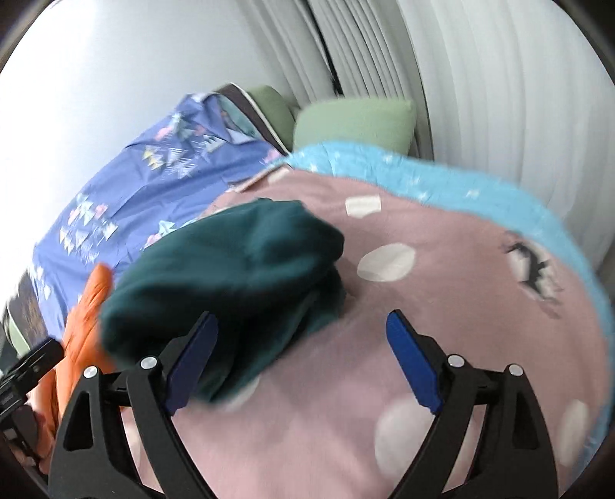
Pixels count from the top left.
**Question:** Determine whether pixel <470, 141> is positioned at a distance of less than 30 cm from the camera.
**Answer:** No

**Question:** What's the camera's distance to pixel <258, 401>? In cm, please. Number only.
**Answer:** 16.6

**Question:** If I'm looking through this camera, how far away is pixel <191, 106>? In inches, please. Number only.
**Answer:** 30.2

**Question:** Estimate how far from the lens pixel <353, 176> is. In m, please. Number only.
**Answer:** 0.456

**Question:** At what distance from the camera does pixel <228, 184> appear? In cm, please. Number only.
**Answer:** 84.0

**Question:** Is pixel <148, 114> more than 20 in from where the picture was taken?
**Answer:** Yes

